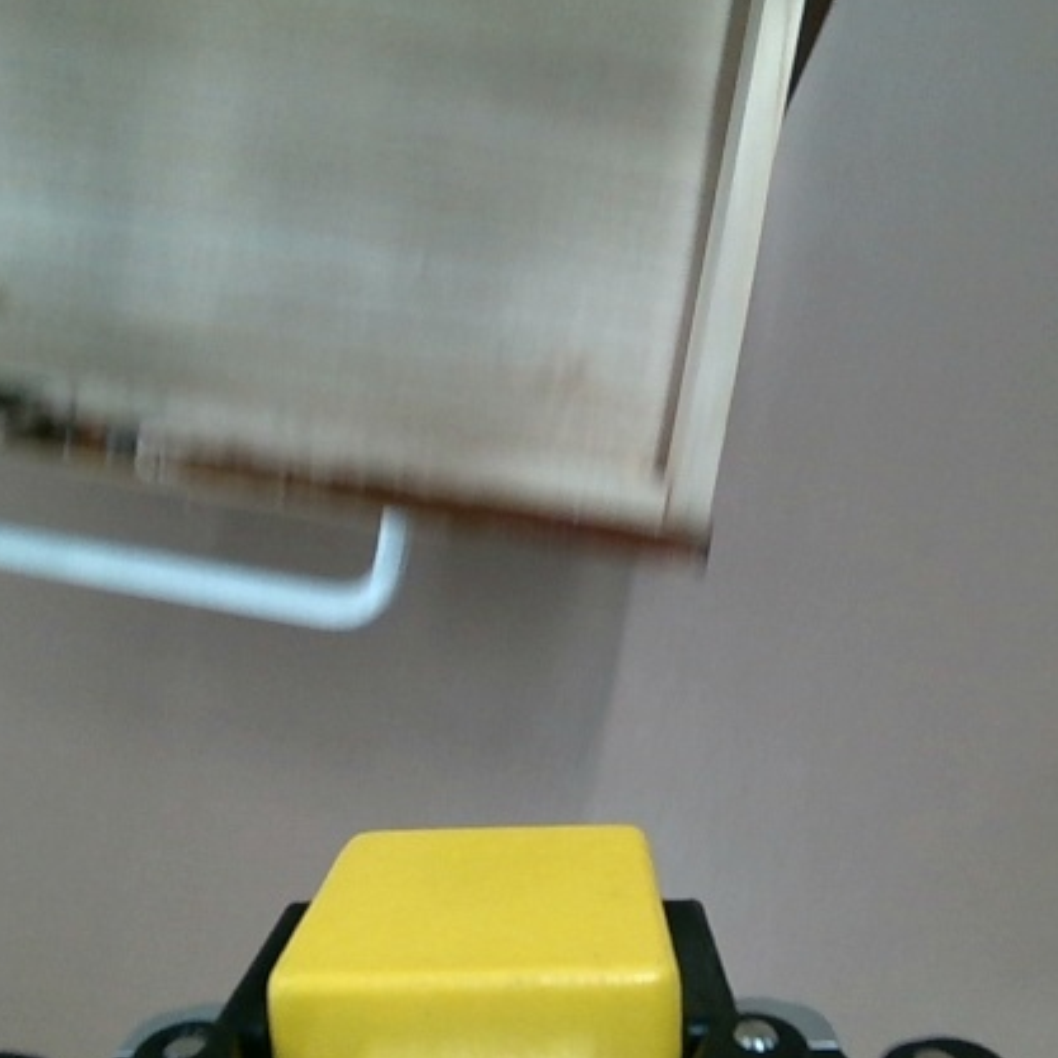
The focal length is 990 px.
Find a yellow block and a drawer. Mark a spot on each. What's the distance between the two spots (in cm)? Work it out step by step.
Yellow block: pixel (478, 998), depth ≈ 11.6 cm
Drawer: pixel (404, 242), depth ≈ 29.5 cm
Offset across the image ≈ 15.7 cm
Depth offset = 29.5 - 11.6 = 17.9 cm
Distance = √(offset across the image² + depth offset²) = √(15.7² + 17.9²) = 23.8 cm
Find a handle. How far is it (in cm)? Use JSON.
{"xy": [229, 587], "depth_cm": 29.0}
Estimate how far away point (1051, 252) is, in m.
0.401
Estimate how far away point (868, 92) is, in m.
0.402
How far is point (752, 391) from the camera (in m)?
0.406
